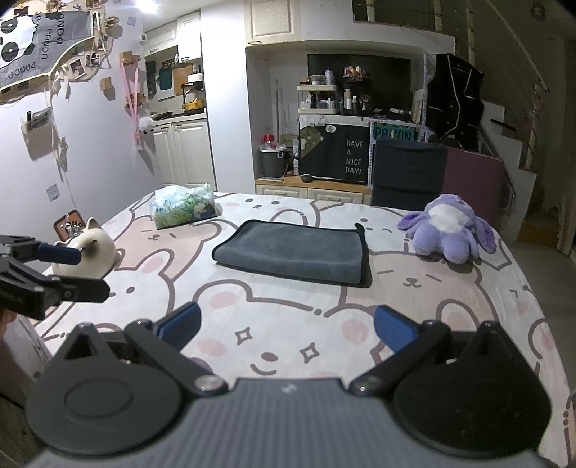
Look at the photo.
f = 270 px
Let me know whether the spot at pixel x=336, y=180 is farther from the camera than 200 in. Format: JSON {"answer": false}
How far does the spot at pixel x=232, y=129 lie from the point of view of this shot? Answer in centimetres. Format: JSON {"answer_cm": 223.8}
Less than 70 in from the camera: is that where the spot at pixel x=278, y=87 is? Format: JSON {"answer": false}
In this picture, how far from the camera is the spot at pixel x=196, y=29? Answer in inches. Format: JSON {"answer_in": 69.5}
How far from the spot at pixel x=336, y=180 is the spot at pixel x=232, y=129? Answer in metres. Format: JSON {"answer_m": 1.058}
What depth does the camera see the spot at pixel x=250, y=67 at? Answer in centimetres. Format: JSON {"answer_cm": 194.8}
